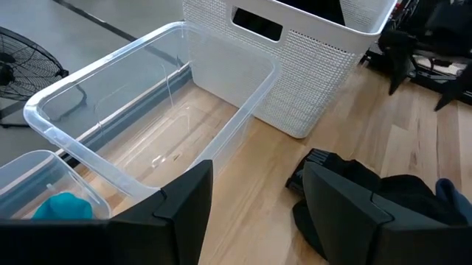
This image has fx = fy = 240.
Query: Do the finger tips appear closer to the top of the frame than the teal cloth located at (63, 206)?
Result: yes
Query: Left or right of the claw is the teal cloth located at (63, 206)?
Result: left
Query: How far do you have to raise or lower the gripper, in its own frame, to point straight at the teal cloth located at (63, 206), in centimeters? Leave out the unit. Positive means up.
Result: -13.0
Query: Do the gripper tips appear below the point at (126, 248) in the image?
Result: no
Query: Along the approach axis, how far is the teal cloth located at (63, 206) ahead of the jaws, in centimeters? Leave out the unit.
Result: 14.9
